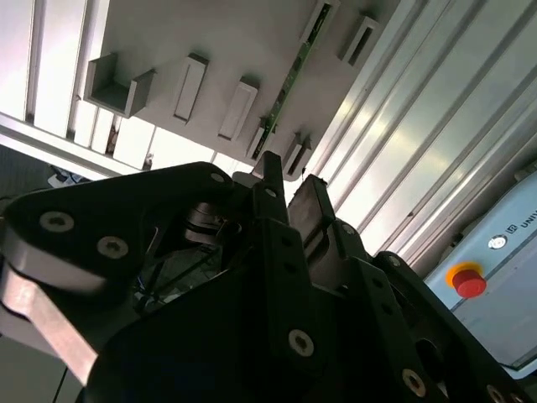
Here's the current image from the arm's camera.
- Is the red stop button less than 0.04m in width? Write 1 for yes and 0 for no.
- 1
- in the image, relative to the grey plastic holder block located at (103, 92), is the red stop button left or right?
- Right
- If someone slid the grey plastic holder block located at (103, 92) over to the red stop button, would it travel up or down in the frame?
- Down
